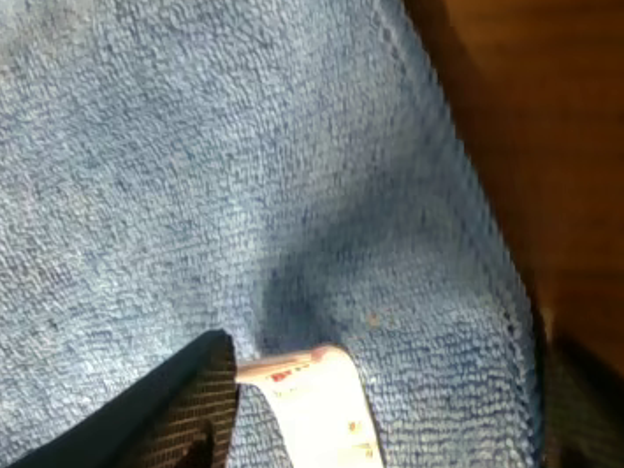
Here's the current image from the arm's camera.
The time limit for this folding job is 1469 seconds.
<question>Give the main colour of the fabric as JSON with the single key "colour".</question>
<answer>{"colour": "blue"}</answer>
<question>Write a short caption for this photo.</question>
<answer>Blue cloth on a wooden surface</answer>
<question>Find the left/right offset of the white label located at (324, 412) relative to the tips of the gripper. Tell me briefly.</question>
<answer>12mm left or so.</answer>
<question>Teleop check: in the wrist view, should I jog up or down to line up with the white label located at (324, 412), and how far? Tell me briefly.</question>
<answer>Move 12mm down.</answer>
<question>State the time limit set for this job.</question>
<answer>1469 seconds</answer>
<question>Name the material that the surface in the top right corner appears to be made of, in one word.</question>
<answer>Wood</answer>
